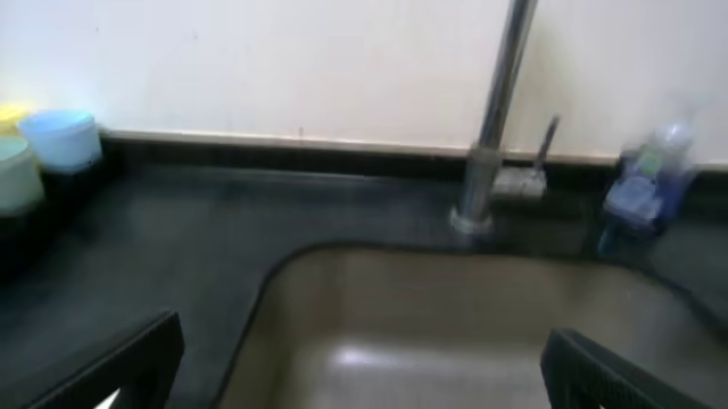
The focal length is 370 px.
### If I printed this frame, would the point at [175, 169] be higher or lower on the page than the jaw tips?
In the frame, the point at [175, 169] appears higher than the jaw tips.

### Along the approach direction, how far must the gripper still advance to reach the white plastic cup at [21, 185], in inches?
Looking down the gripper's axis, the fingertips are behind the white plastic cup at [21, 185] by 9.2 in.

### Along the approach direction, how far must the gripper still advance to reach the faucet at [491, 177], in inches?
Looking down the gripper's axis, the fingertips are behind the faucet at [491, 177] by 10.7 in.

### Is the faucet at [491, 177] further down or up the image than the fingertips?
In the image, the faucet at [491, 177] appears further up.

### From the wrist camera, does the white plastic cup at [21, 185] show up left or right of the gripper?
Relative to my fingers, the white plastic cup at [21, 185] is on my left.

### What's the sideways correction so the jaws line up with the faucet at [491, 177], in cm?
Lining my fingers up with the faucet at [491, 177] takes a sideways move of 11.2 cm to the right.

